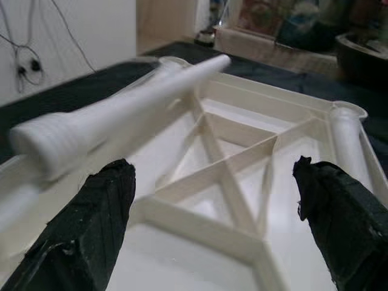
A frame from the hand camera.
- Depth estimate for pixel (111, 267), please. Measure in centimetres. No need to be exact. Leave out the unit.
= 8
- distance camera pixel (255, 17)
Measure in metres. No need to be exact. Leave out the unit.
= 0.95
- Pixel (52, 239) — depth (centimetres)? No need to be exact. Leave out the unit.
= 6
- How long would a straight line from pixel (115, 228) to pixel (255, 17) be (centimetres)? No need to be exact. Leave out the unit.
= 105
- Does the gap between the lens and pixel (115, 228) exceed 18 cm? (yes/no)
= No.
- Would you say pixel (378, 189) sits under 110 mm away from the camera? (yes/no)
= No.
